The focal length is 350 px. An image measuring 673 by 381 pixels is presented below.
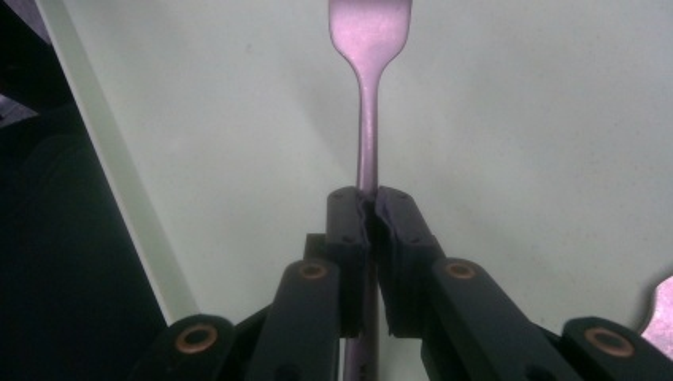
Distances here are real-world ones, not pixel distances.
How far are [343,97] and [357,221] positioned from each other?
0.090 metres

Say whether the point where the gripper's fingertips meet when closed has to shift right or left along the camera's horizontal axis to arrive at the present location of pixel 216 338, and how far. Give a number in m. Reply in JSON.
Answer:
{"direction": "left", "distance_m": 0.028}

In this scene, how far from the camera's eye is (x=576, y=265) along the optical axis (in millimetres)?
124

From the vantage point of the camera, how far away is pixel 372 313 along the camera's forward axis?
0.293 ft

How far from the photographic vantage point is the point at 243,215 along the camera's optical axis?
0.159 metres

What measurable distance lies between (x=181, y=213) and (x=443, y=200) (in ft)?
0.398

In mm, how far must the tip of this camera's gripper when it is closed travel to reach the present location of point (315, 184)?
46

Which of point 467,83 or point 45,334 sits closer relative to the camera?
point 467,83

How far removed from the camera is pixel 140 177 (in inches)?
6.91

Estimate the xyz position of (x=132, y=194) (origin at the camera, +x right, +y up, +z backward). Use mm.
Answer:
(-99, -2, -167)

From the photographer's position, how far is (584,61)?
13.6 centimetres

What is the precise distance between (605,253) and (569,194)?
0.077 feet

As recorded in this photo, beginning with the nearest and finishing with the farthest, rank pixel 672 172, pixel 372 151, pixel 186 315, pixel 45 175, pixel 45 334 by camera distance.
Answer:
pixel 372 151, pixel 672 172, pixel 186 315, pixel 45 334, pixel 45 175

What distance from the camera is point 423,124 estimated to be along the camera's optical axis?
0.147m

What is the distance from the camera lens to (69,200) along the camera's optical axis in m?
0.203

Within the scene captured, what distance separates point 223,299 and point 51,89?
33.4 centimetres

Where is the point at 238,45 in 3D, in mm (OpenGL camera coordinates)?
(-50, 75, -177)

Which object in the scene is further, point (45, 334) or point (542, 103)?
point (45, 334)

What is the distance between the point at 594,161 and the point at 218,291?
0.163m

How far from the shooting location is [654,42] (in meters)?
0.132

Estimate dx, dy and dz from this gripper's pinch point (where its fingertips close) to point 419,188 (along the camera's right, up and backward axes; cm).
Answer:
(2.6, 0.7, -3.0)

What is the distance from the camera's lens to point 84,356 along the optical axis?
0.547 ft

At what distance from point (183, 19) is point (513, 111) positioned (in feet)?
0.573

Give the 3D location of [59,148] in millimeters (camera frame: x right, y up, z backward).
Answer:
(-180, 27, -223)

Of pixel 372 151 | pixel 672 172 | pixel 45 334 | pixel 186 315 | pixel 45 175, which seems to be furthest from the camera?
pixel 45 175

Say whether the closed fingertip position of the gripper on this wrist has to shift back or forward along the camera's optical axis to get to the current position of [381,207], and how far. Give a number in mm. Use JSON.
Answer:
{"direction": "back", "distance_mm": 22}
